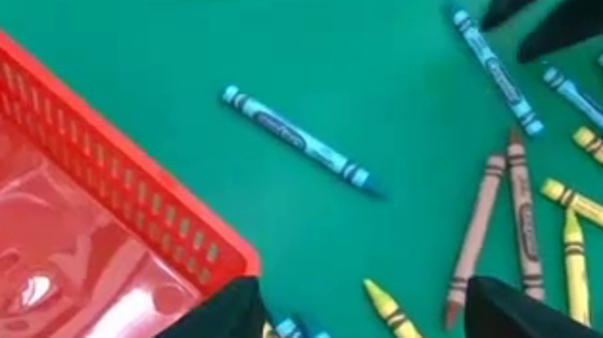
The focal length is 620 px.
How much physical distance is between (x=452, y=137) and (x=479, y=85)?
0.04m

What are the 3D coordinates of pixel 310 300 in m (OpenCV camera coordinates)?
(0.004, 0.058, 0.271)

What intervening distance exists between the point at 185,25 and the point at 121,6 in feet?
0.10

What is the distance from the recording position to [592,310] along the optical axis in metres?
0.29

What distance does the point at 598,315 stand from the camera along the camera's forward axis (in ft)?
0.96

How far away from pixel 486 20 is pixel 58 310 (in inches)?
9.66

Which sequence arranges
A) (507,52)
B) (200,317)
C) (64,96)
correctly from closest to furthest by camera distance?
(200,317) → (64,96) → (507,52)

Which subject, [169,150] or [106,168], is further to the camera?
[169,150]

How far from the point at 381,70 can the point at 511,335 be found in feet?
0.82

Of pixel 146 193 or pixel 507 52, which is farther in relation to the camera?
pixel 507 52

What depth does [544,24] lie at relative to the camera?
327mm

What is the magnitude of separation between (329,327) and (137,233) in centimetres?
9.1

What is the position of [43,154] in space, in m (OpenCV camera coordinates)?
(-0.111, -0.006, 0.268)

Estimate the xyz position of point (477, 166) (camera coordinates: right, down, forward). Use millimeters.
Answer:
(88, -1, 312)

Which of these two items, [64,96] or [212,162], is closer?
[64,96]

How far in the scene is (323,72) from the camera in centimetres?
31.7

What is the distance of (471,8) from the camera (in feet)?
1.14

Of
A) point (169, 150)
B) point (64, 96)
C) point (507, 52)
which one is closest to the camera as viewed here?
point (64, 96)

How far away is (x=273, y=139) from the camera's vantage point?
0.30 metres

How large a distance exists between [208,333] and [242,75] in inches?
9.33

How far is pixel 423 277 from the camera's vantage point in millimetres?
284

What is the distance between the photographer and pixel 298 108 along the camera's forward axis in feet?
1.00

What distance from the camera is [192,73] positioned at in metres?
0.30
